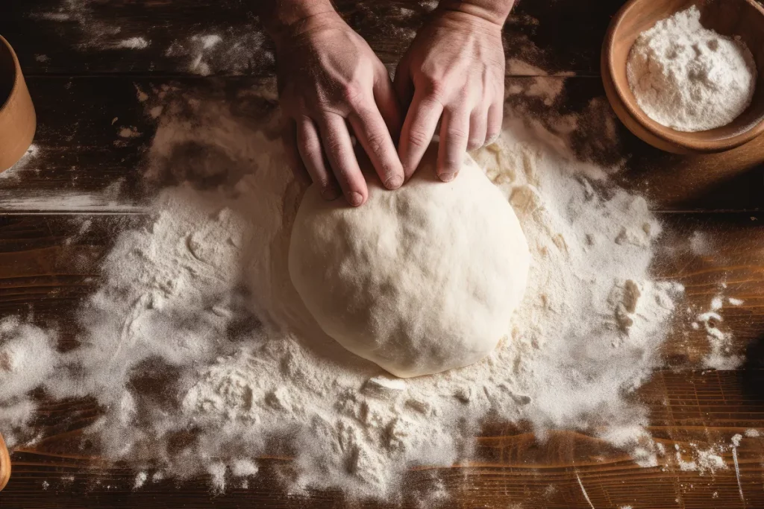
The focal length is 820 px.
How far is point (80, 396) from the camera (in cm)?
75.8
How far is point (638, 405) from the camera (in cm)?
76.7
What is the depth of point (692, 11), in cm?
83.4
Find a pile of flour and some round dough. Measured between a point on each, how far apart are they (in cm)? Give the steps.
Pile of flour: pixel (690, 74), depth ≈ 80.4 cm
Round dough: pixel (412, 270), depth ≈ 71.4 cm
Gap in the image plane ≈ 33.5 cm
Depth gap = 80.4 − 71.4 = 9.0 cm
Straight-line distance = √(gap in the image plane² + depth gap²) = √(33.5² + 9.0²) = 34.7 cm
